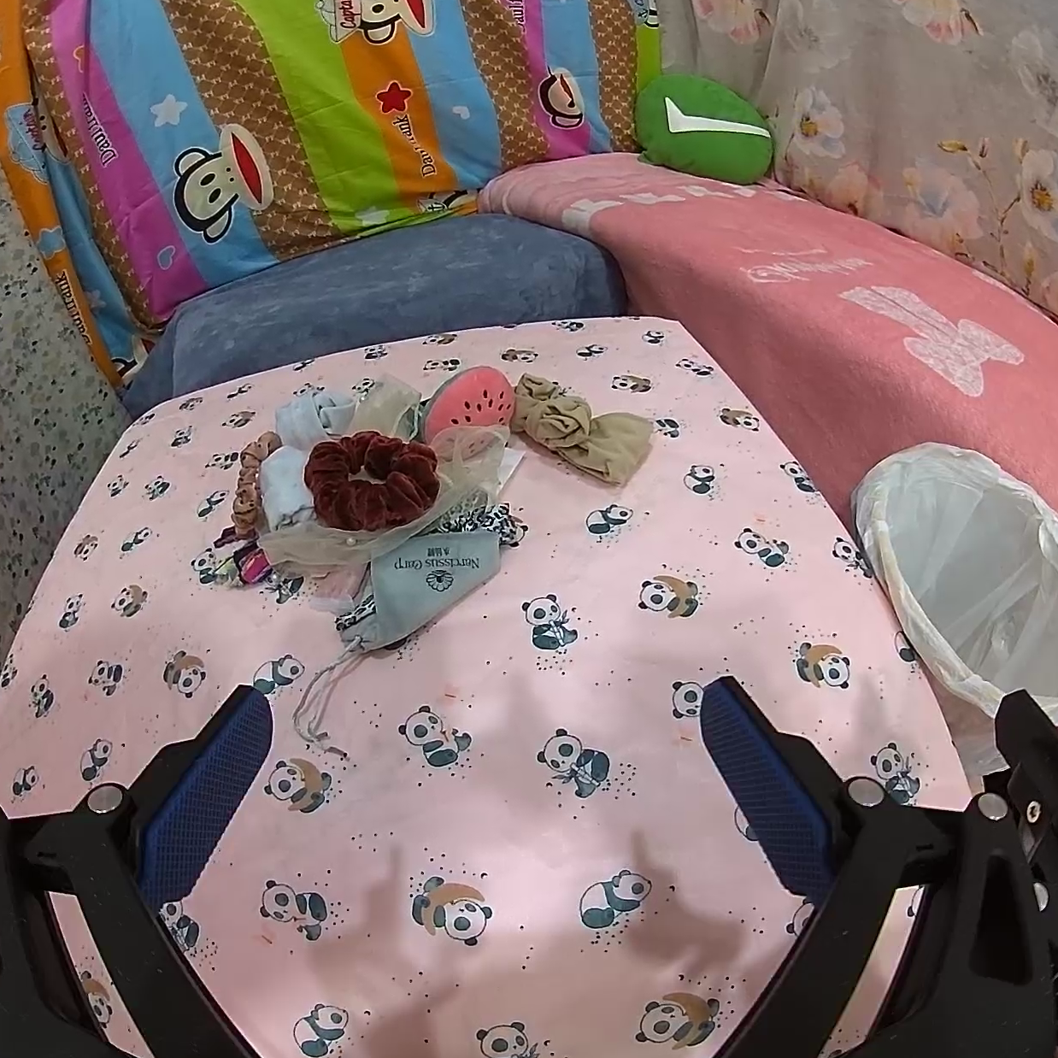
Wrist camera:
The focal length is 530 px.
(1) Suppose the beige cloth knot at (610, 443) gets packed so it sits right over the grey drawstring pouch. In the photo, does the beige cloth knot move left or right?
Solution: left
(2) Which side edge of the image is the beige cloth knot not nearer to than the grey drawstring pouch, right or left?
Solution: left
